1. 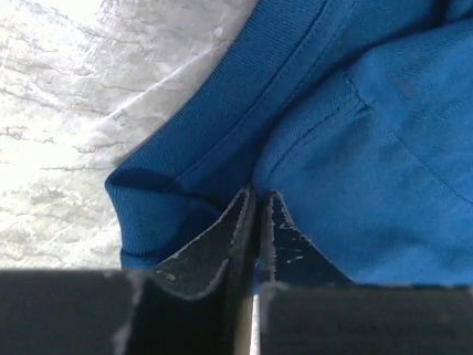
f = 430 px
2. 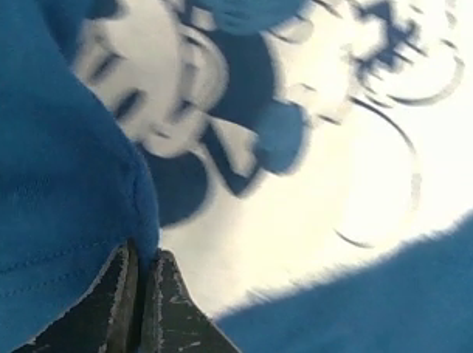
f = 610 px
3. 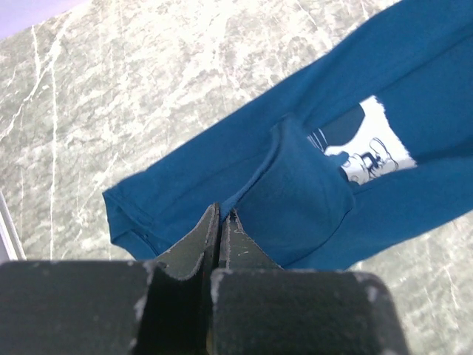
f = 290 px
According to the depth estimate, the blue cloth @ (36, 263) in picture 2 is 17.3 cm from the camera.
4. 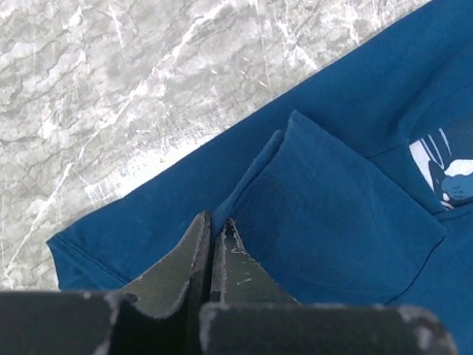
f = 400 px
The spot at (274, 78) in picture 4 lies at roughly 27.6 cm from the camera.
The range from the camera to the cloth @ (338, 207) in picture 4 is 23.4 cm.
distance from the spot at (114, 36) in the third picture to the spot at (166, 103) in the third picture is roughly 11.9 cm
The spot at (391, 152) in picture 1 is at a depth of 15.2 cm.
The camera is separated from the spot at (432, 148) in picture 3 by 35.2 cm.
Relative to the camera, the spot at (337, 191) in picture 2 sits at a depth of 20.3 cm.
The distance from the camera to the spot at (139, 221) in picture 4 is 27.2 cm.
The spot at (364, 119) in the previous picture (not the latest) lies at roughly 35.8 cm from the camera.
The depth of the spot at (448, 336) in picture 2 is 24.4 cm.
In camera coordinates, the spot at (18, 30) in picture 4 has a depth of 27.5 cm.
